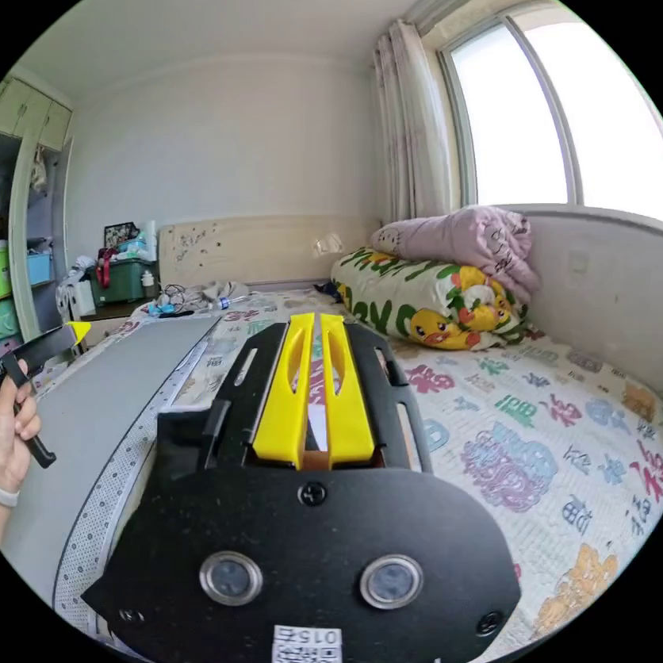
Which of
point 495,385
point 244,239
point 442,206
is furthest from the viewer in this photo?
point 244,239

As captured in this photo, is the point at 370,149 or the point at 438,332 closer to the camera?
the point at 438,332

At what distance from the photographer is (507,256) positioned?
2.380 ft

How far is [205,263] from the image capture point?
175.1 cm

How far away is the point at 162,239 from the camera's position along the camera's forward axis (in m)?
1.575

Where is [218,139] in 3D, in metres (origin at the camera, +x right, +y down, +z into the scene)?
(-1.040, -1.816, 1.457)

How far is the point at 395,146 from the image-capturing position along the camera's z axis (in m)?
1.528

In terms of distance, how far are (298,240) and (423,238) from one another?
1.337 metres

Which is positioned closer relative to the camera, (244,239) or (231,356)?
(231,356)

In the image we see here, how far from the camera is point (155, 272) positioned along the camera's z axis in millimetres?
1603

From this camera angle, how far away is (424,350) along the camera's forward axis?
0.799 metres

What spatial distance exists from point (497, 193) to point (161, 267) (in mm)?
2921

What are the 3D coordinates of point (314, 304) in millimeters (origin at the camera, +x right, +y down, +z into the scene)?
(-106, -167, 1394)

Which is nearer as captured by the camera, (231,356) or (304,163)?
(231,356)

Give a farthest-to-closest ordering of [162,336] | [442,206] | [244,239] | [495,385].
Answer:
1. [244,239]
2. [442,206]
3. [162,336]
4. [495,385]

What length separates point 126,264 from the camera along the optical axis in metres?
1.308

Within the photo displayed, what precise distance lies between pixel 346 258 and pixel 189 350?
3.828ft

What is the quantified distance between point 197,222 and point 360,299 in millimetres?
1673

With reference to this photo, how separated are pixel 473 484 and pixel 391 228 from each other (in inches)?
51.93

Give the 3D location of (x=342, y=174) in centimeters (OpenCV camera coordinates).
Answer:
(13.9, -157.4, 191.9)

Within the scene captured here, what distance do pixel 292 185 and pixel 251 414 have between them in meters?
2.280

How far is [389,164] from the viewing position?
1691 millimetres

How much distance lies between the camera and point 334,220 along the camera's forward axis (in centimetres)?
204.9
